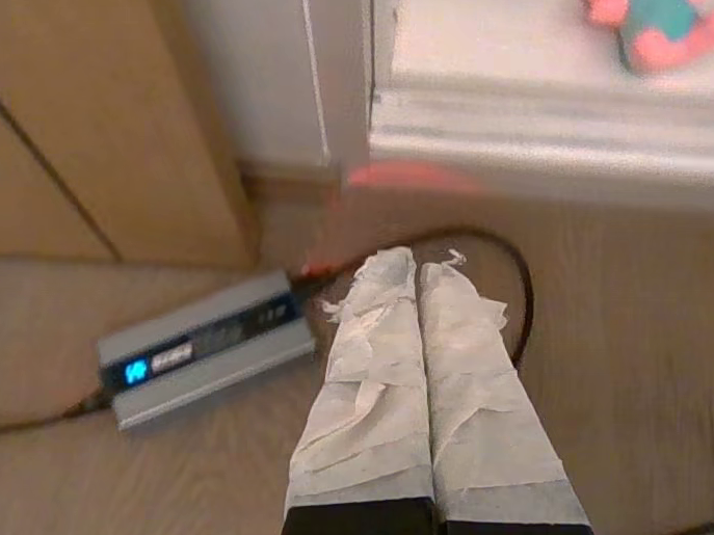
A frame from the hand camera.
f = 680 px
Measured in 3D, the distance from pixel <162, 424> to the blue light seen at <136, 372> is 6.2 centimetres.
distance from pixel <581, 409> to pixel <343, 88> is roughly 40.5 centimetres
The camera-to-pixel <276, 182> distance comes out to 79.0 centimetres.
